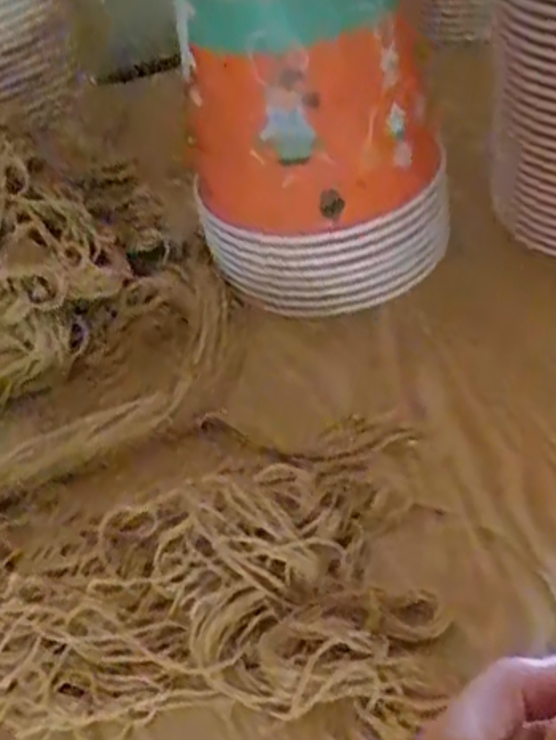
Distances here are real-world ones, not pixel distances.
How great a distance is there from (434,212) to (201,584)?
0.915 feet

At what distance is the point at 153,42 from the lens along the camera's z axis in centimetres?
77.2

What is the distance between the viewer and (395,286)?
0.58 meters

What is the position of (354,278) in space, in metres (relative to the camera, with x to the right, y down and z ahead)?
(0.048, -0.056, 0.574)

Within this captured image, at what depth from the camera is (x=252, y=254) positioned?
1.927 feet

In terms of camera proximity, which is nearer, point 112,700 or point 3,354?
point 112,700

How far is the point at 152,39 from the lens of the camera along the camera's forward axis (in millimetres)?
771

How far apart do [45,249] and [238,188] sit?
0.12 metres

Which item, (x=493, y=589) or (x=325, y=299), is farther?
(x=325, y=299)

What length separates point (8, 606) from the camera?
427mm

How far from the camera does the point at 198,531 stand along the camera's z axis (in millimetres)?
428

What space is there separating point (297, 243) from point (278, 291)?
4.4 centimetres

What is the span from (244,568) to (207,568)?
1.9 centimetres

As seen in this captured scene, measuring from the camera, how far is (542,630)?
39.8 centimetres

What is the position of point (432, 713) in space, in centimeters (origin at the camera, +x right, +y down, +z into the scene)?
(6.4, 14.4, 37.3)

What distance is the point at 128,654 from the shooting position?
41.4 cm

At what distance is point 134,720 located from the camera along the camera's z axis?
15.63 inches

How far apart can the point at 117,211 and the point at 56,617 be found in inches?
12.52

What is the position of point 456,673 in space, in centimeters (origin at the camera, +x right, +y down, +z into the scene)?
(7.7, 13.0, 38.4)

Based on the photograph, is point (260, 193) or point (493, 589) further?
point (260, 193)

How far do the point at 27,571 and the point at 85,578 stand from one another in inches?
1.35
